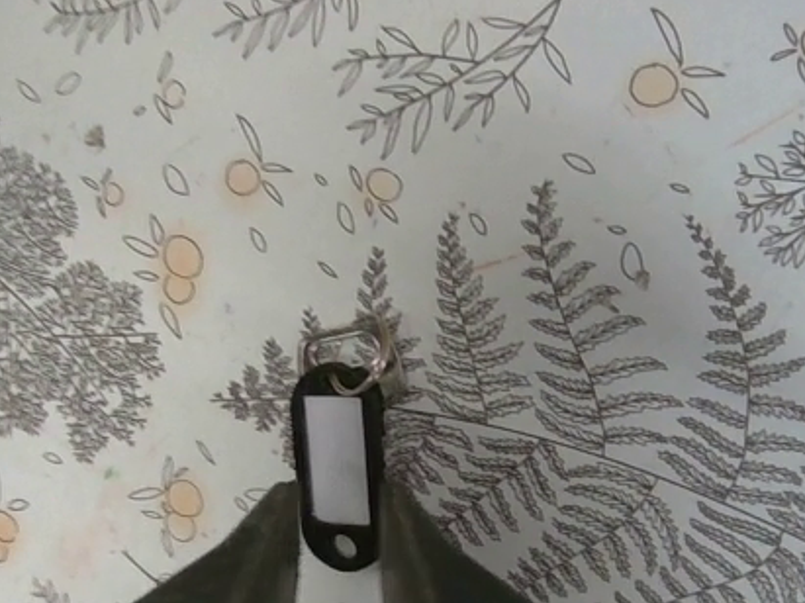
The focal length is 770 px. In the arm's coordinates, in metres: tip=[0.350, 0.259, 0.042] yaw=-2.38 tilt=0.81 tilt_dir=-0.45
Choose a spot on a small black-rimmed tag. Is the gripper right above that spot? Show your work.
Small black-rimmed tag: pixel (320, 533)
Where the gripper would land: (377, 473)
Gap right in the image ≈ -0.014 m
Gap up in the image ≈ -0.016 m
Image right, in the arm's axes = (cos(yaw), sin(yaw)) = (cos(-2.38), sin(-2.38)) = (-0.724, -0.690)
Image up, in the arm's axes = (-sin(yaw), cos(yaw)) = (0.690, -0.724)
Move = gap right × image right + gap up × image up = -0.014 × (-0.724, -0.690) + (-0.016) × (0.690, -0.724) = (-0.001, 0.021) m
New position = tip + move = (0.350, 0.259) + (-0.001, 0.021) = (0.349, 0.280) m
Distance to move = √((-0.001)² + 0.021²) = 0.021 m
Lined up (within 0.02 m)? 0.021 ≥ 0.02, so no
